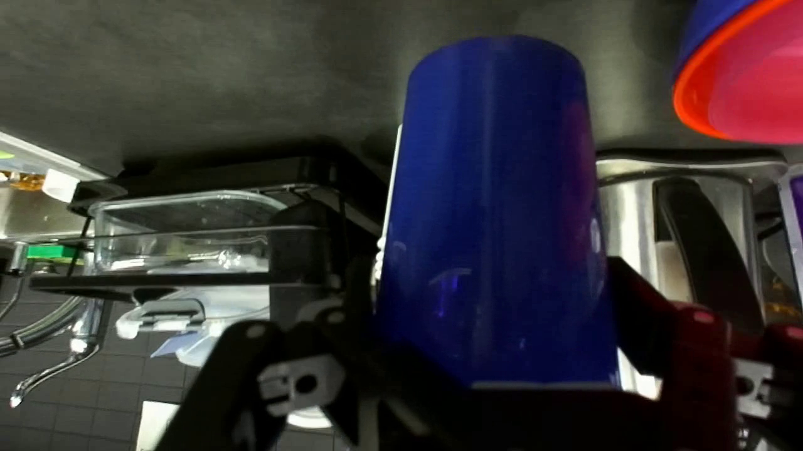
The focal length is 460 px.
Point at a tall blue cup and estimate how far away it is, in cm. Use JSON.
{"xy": [492, 299], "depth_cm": 11.9}
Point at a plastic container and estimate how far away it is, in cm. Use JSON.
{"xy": [737, 99], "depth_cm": 19.6}
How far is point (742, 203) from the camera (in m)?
0.36
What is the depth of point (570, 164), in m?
0.14
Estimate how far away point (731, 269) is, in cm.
28.5
